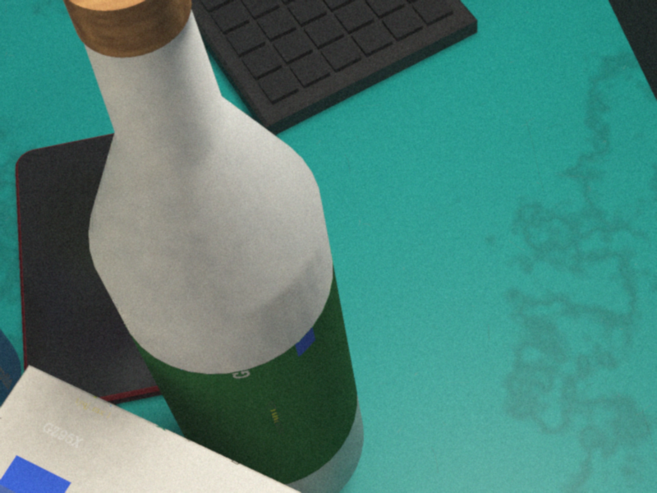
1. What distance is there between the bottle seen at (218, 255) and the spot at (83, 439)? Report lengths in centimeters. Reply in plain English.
Estimated: 8.7cm.
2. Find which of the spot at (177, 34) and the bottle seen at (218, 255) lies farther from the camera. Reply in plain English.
That would be the bottle seen at (218, 255).
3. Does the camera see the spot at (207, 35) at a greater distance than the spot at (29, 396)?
Yes.
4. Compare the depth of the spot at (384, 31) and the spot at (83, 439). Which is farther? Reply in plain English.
The spot at (384, 31) sits farther back.
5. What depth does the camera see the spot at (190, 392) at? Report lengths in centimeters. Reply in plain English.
The spot at (190, 392) sits about 41.4cm away.
